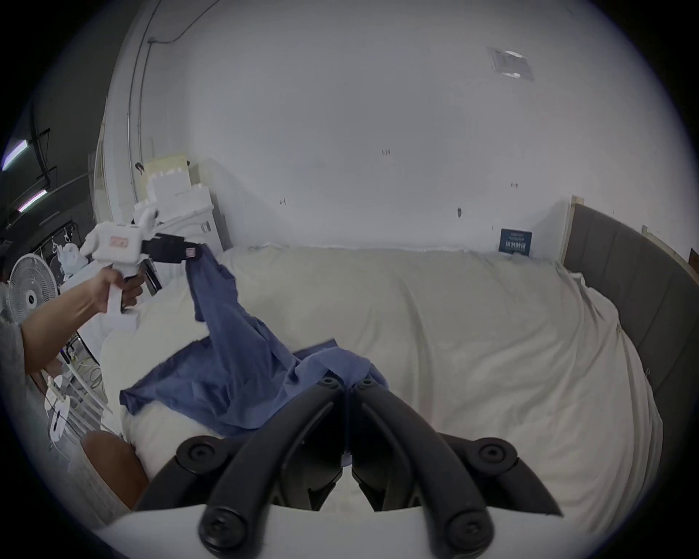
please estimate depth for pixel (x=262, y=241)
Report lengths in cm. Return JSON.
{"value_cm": 138.1}
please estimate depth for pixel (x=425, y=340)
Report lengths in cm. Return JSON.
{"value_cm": 43.3}
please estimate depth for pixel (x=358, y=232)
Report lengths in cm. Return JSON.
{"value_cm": 109.0}
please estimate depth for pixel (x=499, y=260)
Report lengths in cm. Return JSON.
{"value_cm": 73.7}
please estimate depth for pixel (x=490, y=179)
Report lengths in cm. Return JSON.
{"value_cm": 72.7}
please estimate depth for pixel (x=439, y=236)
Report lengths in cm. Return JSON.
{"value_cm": 94.5}
